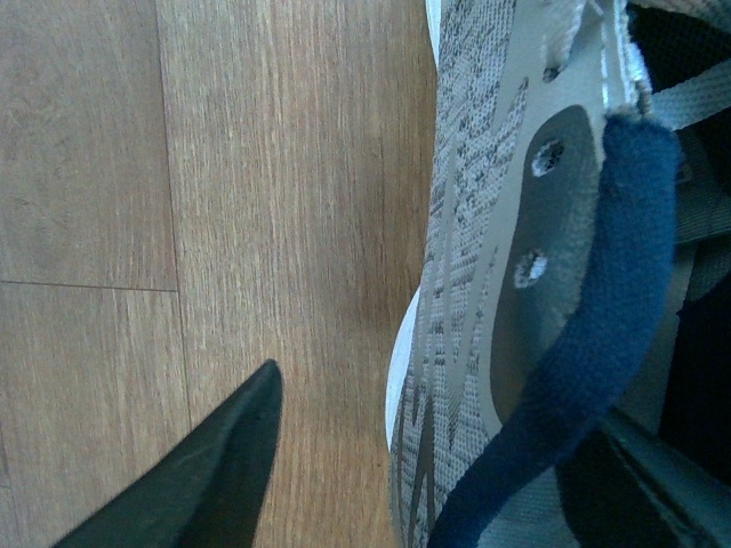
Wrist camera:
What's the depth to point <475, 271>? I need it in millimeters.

75

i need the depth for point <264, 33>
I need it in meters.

0.157

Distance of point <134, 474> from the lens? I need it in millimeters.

207

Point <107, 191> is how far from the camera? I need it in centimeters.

18.0

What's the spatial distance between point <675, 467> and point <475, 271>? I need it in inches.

1.6

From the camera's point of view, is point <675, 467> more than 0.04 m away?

yes

